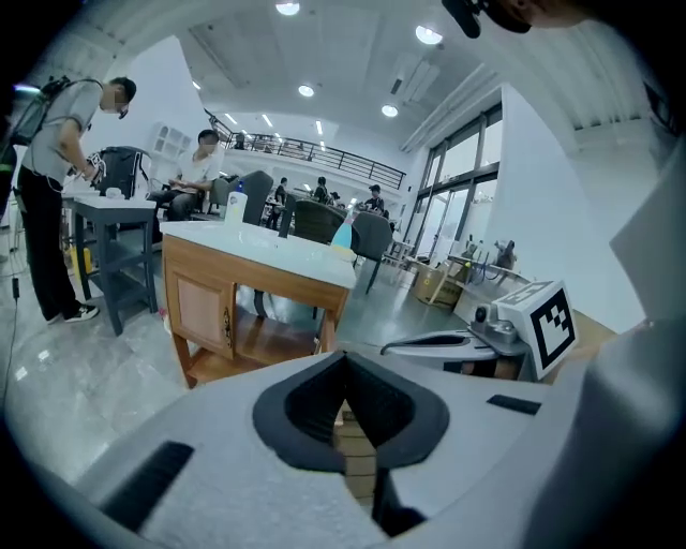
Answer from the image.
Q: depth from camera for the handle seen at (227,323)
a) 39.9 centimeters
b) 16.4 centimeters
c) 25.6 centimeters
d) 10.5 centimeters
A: a) 39.9 centimeters
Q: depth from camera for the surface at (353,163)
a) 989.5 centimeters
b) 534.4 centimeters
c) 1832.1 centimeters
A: b) 534.4 centimeters
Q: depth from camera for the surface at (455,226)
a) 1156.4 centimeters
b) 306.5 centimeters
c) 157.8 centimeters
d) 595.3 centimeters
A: b) 306.5 centimeters
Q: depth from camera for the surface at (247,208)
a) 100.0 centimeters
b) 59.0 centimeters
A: a) 100.0 centimeters
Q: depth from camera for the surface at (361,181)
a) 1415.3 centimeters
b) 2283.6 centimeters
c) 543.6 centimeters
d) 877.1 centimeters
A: c) 543.6 centimeters
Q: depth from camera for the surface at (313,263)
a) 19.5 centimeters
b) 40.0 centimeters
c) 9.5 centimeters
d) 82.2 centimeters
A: b) 40.0 centimeters
